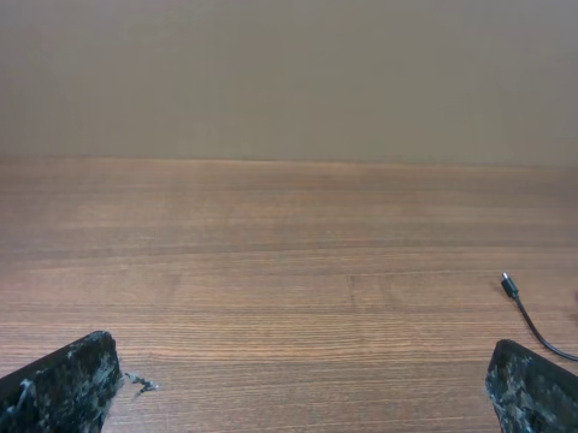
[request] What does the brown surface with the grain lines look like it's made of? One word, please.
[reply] Wood
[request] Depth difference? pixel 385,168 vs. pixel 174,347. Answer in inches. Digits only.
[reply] 11.8
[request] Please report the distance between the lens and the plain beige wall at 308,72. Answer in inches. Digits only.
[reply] 21.8
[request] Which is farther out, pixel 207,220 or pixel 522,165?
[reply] pixel 522,165
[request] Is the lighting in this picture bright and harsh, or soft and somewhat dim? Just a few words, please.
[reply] Soft and somewhat dim
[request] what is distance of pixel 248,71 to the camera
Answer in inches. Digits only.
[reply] 21.8
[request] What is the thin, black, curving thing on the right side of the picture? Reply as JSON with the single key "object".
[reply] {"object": "cable"}
